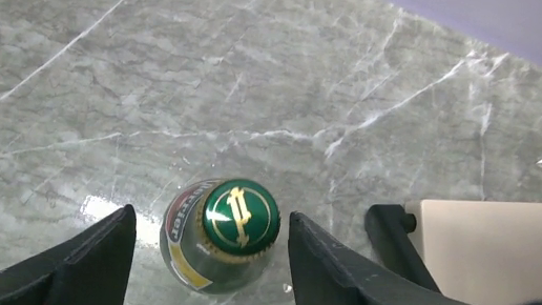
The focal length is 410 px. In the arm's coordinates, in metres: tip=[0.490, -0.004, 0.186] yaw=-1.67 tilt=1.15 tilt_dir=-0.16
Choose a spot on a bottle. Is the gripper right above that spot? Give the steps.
Bottle: pixel (221, 226)
Where the gripper would land: (211, 219)
Gap right in the picture ≈ 0.001 m
Gap up in the picture ≈ -0.005 m
Picture right, in the arm's axes = (cos(yaw), sin(yaw)) = (cos(-1.67), sin(-1.67)) = (-0.099, -0.995)
Picture up, in the arm's axes = (-sin(yaw), cos(yaw)) = (0.995, -0.099)
Move = gap right · picture right + gap up · picture up = 0.001 · (-0.099, -0.995) + (-0.005) · (0.995, -0.099) = (-0.005, -0.001) m
New position = tip + move = (0.490, -0.004) + (-0.005, -0.001) = (0.485, -0.005) m
Length of the move = √((-0.005)² + (-0.001)²) = 0.005 m
Lined up (within 0.02 m)? 0.005 < 0.02, so yes
